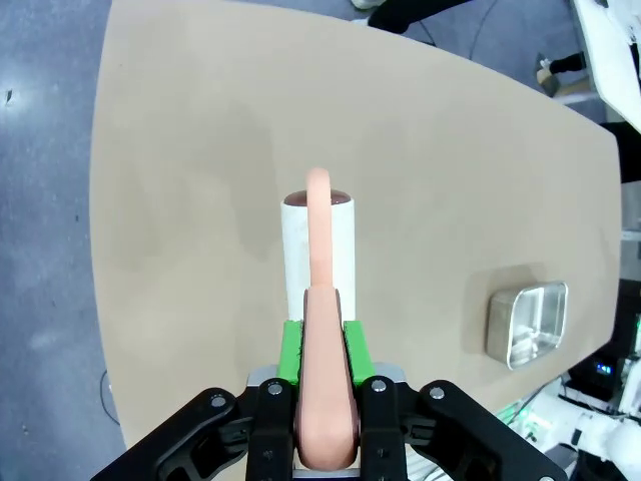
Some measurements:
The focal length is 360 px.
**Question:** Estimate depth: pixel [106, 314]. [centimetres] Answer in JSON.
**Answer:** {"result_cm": 30.6}

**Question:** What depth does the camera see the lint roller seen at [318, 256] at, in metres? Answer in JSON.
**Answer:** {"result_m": 0.158}

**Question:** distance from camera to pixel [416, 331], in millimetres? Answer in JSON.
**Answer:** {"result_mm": 462}

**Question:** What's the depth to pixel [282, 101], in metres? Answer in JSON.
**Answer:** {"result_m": 0.369}

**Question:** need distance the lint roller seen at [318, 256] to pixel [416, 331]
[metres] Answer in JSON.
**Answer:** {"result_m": 0.347}

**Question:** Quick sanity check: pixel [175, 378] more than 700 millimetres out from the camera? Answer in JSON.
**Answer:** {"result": false}

